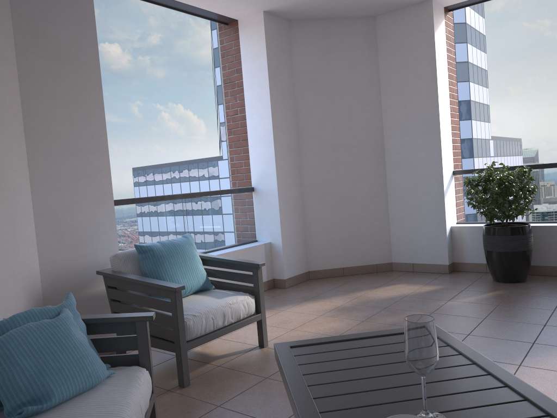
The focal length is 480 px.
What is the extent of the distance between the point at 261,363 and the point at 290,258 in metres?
2.21

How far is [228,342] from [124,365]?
142 cm

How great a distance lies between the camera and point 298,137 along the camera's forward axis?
5390 mm

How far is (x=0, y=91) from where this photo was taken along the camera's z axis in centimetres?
275

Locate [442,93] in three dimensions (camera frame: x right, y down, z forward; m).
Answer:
(1.76, -1.24, 5.19)

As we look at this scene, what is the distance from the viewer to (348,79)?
5.43 m

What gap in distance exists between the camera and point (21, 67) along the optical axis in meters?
3.04

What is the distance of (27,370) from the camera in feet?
5.57

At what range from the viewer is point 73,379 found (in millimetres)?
1766

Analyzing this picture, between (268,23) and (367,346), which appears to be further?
(268,23)

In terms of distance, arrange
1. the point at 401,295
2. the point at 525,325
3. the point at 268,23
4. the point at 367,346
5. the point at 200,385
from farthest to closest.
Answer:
the point at 268,23 → the point at 401,295 → the point at 525,325 → the point at 200,385 → the point at 367,346

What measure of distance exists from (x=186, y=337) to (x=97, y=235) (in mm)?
1102

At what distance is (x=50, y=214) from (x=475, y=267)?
4172 millimetres

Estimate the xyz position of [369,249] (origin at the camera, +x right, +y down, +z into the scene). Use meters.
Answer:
(1.05, 0.46, 5.56)

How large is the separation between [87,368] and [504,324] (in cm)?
284

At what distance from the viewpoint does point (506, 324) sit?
344 centimetres

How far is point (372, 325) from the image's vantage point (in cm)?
365

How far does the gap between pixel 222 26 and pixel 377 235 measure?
2915mm

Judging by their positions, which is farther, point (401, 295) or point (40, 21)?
point (401, 295)

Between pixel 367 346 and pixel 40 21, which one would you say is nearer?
pixel 367 346

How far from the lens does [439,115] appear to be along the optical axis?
511 cm

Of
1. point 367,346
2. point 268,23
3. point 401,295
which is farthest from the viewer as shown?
point 268,23

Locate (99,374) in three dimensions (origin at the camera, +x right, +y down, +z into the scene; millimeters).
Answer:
(-695, 642, 1870)
